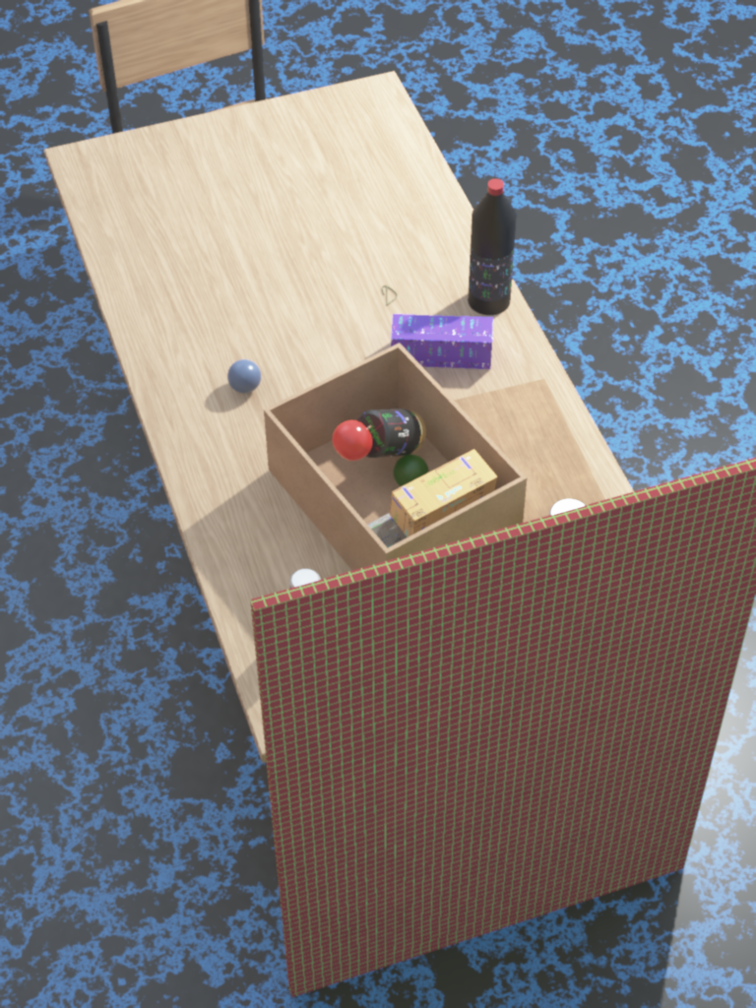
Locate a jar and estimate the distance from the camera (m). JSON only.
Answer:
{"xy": [394, 431], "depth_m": 3.329}

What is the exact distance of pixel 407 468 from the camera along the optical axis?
3.378 metres

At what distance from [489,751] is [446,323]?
3.011ft

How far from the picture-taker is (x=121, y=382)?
4634mm

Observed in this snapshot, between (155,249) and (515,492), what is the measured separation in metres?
1.075

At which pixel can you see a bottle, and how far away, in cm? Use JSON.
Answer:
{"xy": [491, 252], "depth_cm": 358.8}

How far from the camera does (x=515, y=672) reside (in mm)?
2953

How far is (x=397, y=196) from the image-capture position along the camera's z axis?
3954 mm

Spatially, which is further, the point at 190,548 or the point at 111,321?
the point at 111,321

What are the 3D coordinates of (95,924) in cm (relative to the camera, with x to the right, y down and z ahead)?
(-57.0, 85.0, 368.9)

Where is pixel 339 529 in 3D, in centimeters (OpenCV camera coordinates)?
(-7.0, 4.5, 327.0)

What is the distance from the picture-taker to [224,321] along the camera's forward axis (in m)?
3.716

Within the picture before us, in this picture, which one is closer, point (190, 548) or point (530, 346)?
point (190, 548)

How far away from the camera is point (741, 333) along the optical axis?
473.3cm

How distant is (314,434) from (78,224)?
0.825 metres

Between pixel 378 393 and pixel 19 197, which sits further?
pixel 19 197

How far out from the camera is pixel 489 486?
3.250 metres

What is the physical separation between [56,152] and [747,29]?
245.8 centimetres

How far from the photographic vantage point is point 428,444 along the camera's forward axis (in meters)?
3.497
